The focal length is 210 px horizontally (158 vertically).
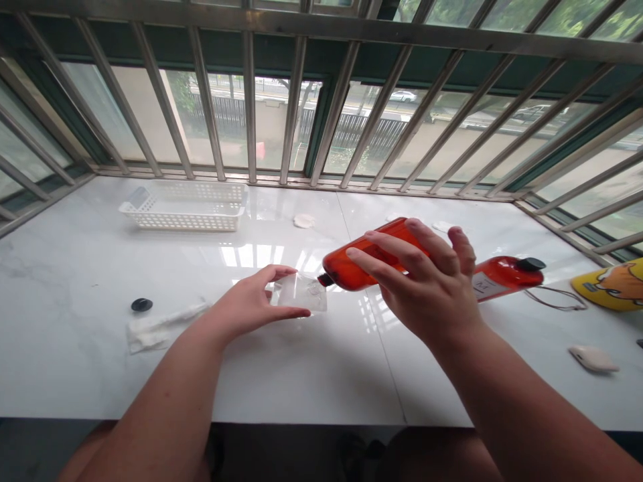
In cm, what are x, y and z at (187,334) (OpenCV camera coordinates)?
(-16.1, 14.9, 22.4)

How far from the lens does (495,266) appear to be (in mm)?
415

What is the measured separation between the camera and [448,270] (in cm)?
22.6

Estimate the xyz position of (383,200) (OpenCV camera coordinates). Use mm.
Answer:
(207, -189, 778)

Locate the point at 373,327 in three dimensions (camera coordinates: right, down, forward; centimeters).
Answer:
(8.5, 19.5, 38.3)

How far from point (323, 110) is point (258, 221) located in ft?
1.716

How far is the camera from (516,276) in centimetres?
40.0

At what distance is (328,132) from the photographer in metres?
0.525

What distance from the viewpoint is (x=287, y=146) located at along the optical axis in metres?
0.551

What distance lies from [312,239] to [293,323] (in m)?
0.813

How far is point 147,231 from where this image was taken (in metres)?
0.420

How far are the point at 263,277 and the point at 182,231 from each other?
0.308m

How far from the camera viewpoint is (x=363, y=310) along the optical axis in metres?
0.397

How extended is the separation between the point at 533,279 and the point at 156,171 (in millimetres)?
914

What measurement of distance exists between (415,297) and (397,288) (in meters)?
0.020

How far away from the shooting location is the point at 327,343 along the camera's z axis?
348 mm

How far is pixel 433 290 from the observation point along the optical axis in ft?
0.728
